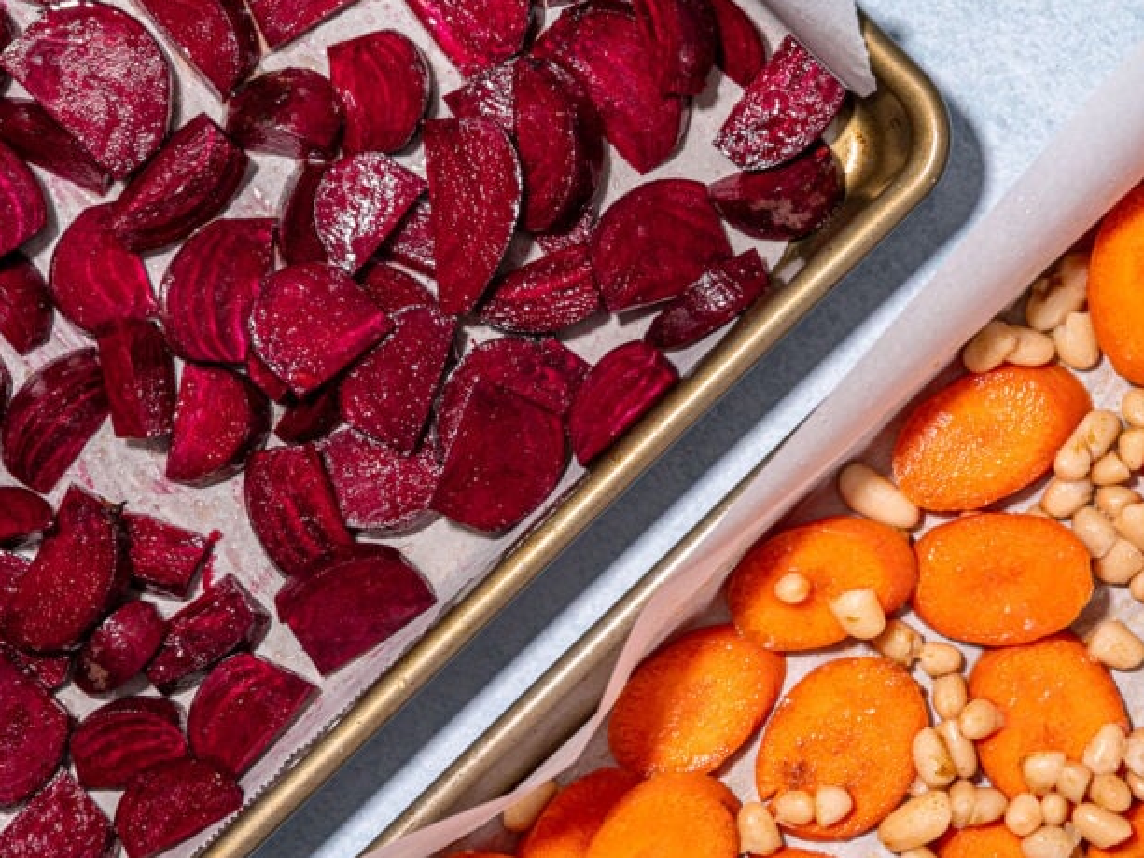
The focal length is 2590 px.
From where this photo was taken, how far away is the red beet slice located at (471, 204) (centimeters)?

61.9 centimeters

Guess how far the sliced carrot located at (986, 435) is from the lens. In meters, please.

0.607 meters

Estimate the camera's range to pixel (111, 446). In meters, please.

0.638 meters

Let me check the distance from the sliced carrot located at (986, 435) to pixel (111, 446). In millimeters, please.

213 millimeters

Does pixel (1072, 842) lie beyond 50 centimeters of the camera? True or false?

true

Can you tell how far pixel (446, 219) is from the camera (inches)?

24.5 inches

